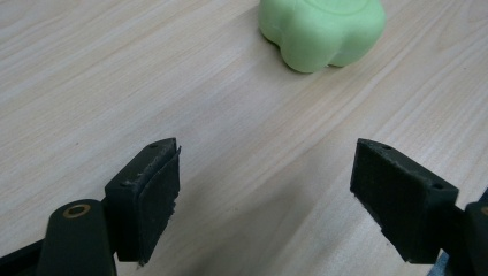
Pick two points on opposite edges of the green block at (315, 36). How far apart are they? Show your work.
Real size ~ 5.9 cm
Opposite edges: (265, 36), (379, 36)
Apparent size = 379 - 265 = 114 px
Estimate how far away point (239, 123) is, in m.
0.13
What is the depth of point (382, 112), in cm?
14.4
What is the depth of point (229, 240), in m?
0.12
